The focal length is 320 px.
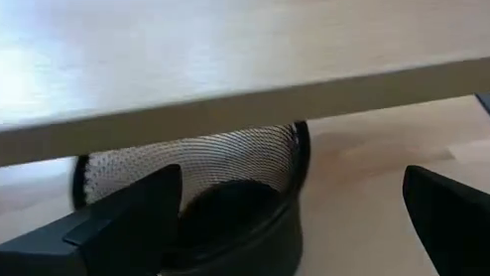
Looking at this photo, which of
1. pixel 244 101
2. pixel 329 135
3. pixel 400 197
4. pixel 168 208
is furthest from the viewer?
pixel 329 135

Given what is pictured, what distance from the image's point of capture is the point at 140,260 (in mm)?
82

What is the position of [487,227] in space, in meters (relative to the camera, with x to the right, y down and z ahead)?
(0.054, 0.020, 0.068)

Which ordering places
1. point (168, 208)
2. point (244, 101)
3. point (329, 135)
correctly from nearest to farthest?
1. point (244, 101)
2. point (168, 208)
3. point (329, 135)

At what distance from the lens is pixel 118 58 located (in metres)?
0.082

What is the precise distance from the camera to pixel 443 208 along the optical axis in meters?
0.083

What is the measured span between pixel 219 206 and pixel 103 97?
0.480ft

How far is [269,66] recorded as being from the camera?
0.072m

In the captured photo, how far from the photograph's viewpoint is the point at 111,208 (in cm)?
7.6

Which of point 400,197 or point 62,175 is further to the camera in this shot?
point 62,175

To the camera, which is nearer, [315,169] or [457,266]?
[457,266]

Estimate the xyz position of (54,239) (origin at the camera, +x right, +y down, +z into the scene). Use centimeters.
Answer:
(-3.5, 1.9, 6.4)

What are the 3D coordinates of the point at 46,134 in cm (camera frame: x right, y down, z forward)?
(-4.3, -0.1, 7.4)

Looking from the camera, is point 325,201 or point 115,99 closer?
point 115,99

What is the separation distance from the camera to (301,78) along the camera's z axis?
0.068 meters

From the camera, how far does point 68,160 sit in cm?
26.5

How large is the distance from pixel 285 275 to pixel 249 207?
0.161 feet

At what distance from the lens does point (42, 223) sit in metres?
0.232

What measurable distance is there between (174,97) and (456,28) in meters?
0.069

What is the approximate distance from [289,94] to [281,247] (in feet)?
0.314

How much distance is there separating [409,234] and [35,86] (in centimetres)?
19.4

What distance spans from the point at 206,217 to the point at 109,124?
143 mm

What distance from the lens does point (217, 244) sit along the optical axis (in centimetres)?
10.4
